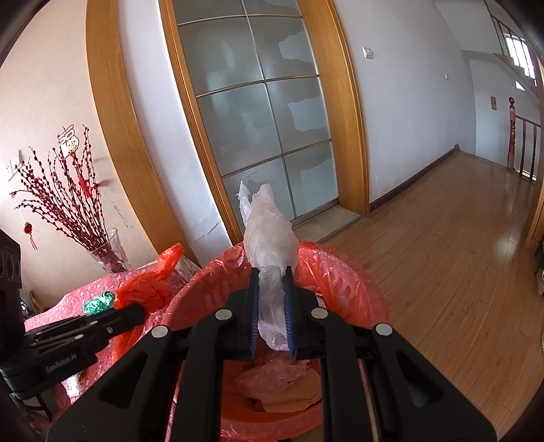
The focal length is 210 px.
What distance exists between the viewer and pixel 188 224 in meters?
0.93

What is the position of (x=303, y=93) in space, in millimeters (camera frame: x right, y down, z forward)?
(217, -871, 1234)

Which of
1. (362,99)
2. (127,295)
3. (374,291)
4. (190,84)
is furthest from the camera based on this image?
(362,99)

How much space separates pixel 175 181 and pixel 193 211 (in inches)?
6.45

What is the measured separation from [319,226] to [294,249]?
1459 mm

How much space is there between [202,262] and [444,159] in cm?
308.4

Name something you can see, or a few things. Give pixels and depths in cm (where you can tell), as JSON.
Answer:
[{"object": "red-lined bin", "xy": [340, 272], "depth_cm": 26.8}, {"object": "clear plastic bag", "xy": [270, 235]}]

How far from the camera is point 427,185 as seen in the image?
1.66 m

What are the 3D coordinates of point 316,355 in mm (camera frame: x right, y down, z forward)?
(16, 47, 62)

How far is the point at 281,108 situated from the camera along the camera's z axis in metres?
1.22

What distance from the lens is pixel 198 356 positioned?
5.3 cm

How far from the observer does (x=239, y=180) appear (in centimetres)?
129.1

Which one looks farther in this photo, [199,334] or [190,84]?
[190,84]

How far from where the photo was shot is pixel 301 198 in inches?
61.18

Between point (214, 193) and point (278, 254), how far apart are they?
852 mm

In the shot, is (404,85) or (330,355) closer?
(330,355)

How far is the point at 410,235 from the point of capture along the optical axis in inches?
47.25

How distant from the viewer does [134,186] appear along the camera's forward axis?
2.399 feet
